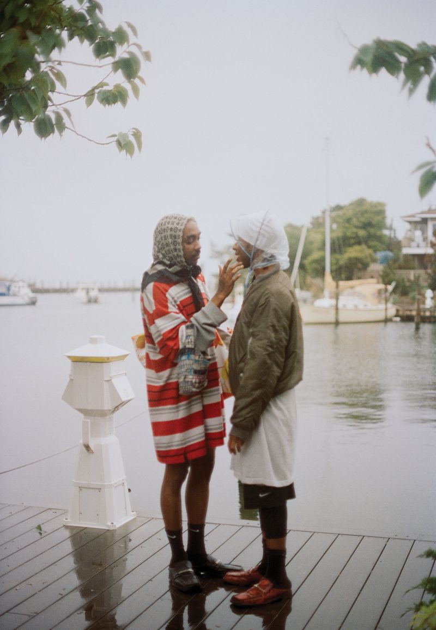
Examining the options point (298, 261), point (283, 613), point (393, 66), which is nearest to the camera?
point (393, 66)

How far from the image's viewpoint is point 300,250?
39312 mm

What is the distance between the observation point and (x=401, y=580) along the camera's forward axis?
275cm

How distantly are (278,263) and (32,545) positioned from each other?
1.71 m

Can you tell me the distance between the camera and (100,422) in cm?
351

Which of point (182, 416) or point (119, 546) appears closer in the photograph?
point (182, 416)

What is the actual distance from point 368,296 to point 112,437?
36.3 meters

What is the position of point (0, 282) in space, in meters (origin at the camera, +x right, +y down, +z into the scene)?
(-5.48, -0.83, 18.20)

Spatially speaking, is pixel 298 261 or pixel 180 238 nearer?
pixel 180 238

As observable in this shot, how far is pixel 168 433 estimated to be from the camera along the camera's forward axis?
2.65 metres

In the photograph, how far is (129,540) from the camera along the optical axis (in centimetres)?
322

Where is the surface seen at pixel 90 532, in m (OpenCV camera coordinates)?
(-0.59, 1.01, 3.34)

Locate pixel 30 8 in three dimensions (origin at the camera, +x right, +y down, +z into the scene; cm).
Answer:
(-57, -93, 219)

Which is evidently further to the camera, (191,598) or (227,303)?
(227,303)

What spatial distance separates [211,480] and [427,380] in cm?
1396

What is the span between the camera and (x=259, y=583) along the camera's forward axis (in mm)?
2557

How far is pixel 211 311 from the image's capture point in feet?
8.32

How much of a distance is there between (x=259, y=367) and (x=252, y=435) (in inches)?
10.5

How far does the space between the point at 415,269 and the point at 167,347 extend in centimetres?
3278

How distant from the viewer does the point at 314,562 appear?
2918 mm

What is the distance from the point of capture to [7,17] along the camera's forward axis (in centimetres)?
217

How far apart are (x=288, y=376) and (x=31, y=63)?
1294 millimetres

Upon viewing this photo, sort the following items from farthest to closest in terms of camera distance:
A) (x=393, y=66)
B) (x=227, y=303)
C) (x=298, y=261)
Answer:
(x=227, y=303), (x=298, y=261), (x=393, y=66)
